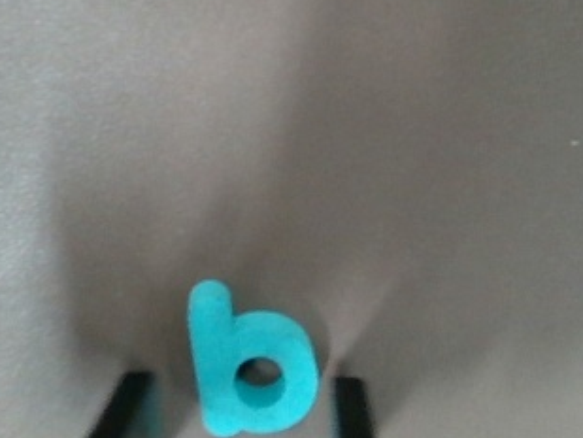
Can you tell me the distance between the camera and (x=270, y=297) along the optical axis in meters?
0.154

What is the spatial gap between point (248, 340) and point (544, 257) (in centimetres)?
6.4

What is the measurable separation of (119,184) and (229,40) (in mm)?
36

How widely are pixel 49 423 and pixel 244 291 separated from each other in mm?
53

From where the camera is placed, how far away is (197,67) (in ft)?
0.451

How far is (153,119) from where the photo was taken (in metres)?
0.141

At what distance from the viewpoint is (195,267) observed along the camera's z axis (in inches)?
5.97

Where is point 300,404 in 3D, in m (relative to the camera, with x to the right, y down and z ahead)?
(0.002, 0.039, 0.158)

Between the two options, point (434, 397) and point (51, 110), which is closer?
point (51, 110)

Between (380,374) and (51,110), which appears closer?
(51,110)

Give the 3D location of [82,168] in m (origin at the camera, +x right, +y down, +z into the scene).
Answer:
(-0.041, -0.010, 0.144)

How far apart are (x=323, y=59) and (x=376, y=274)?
0.046m

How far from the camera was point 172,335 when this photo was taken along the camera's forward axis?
0.514ft

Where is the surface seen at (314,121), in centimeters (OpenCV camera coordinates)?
(0.4, -1.9, 14.2)

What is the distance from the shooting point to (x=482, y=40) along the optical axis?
0.138 meters

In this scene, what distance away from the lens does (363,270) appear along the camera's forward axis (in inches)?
6.03

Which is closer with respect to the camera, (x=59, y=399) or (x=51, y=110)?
(x=51, y=110)

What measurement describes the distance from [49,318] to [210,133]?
0.052 m

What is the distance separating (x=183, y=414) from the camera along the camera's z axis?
163 mm

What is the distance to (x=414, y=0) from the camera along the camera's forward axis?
5.30 inches

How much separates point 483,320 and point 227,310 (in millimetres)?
55
